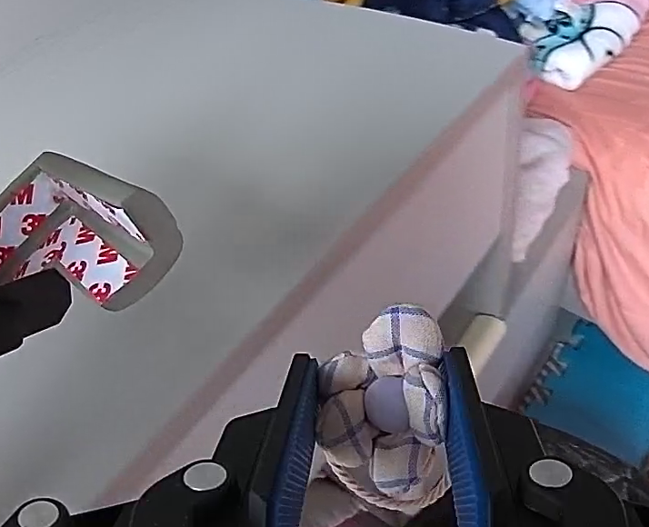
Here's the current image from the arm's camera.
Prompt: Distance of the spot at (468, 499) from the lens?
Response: Around 7.7 cm

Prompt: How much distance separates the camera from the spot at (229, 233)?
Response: Around 27.7 cm

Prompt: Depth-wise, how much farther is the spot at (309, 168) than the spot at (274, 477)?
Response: Around 21.7 cm

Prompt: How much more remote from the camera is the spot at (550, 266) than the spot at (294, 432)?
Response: Around 59.7 cm

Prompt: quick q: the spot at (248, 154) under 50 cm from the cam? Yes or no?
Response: Yes

